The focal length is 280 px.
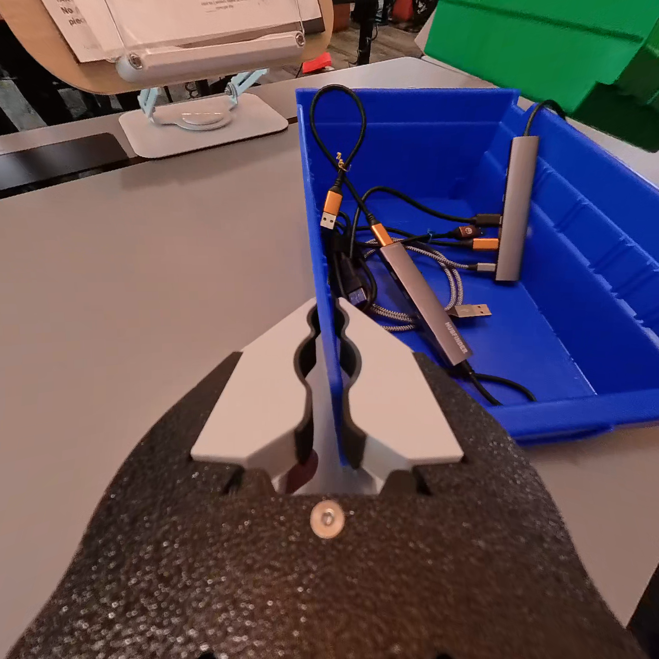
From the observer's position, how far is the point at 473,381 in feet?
0.64

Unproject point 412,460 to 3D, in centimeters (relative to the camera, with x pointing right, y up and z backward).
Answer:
(1.9, -3.0, -6.4)

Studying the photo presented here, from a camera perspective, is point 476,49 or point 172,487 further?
point 476,49

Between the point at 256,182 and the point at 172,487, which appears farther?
the point at 256,182

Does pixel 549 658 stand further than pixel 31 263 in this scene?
No

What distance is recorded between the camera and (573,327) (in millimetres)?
215

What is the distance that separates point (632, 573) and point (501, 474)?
18.0cm

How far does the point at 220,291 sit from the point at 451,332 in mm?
195

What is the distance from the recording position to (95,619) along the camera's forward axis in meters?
0.04

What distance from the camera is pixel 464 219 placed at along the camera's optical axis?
0.26 m

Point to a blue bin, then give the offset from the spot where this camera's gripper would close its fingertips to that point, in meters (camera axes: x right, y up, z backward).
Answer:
[311, 214], offset (-0.010, 0.050, -0.002)

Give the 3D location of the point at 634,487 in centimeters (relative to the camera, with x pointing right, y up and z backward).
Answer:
(18.8, -9.7, -17.0)

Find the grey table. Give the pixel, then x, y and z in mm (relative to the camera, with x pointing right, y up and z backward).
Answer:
[142,285], at (-168, 40, -249)

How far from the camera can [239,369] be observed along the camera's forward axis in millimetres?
89

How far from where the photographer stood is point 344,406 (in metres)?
0.08

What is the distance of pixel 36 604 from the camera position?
0.14 metres

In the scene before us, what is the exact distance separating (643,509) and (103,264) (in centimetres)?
44.5

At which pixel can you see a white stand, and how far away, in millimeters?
(203,121), 411 millimeters

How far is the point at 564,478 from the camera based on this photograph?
0.565ft

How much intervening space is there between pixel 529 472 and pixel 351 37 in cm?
519.2
